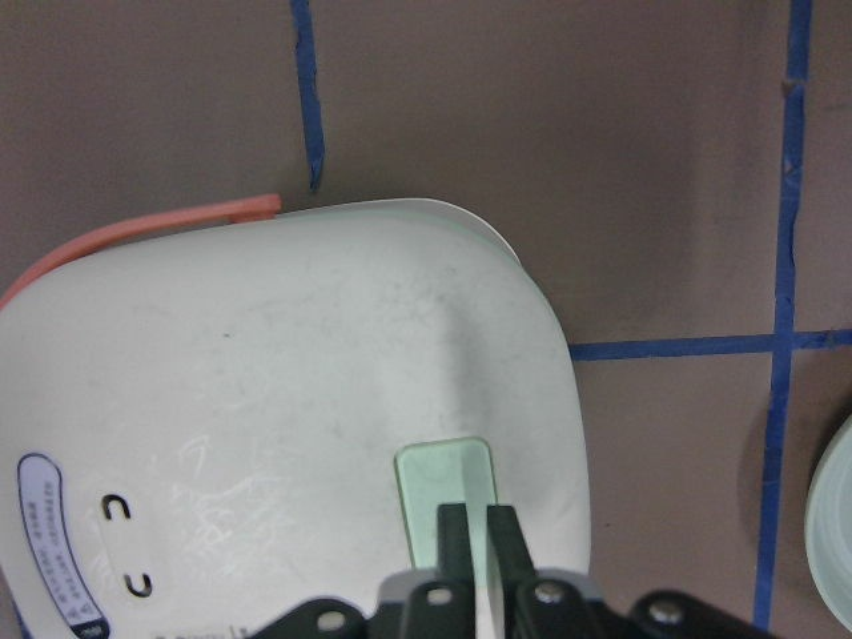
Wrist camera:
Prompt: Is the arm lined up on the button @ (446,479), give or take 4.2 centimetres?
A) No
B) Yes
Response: B

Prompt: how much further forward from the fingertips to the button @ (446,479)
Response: 0.006 metres

